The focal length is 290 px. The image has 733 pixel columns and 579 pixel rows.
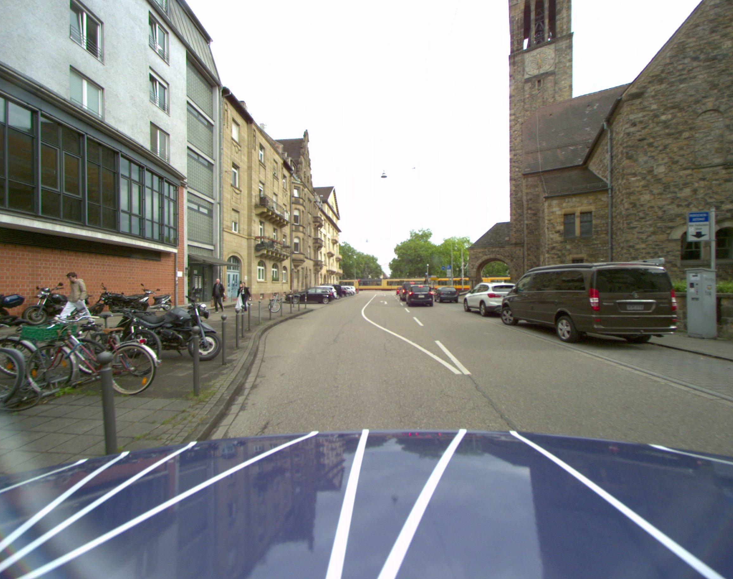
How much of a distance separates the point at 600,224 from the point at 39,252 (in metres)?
25.6

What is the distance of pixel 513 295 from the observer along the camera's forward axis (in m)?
9.80

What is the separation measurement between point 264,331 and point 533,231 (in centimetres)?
2295

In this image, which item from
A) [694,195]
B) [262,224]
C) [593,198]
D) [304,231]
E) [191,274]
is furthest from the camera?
[304,231]

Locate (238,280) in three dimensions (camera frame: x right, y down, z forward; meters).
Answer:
(-10.48, -0.73, 23.41)

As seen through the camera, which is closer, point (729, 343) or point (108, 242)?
point (729, 343)

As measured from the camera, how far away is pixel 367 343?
328 inches

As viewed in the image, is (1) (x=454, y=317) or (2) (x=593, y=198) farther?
(2) (x=593, y=198)

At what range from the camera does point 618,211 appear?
15.2m

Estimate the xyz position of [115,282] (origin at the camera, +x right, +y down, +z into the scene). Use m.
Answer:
(-10.90, -0.31, 12.47)

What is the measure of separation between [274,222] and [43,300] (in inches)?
820

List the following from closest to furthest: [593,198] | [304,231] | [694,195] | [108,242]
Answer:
[108,242]
[694,195]
[593,198]
[304,231]

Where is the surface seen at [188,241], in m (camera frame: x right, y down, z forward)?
(-10.61, -2.86, 17.05)

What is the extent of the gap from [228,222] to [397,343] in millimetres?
18416

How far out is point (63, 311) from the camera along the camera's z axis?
350 inches

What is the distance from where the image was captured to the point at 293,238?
36046 millimetres

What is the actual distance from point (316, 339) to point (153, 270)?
10831 millimetres

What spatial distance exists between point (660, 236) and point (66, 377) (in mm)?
20802

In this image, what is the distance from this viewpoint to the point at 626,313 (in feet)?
19.5

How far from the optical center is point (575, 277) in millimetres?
6894

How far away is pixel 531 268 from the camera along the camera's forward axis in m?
24.0

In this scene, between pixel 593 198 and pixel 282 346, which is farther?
pixel 593 198

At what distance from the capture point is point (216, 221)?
20.0m
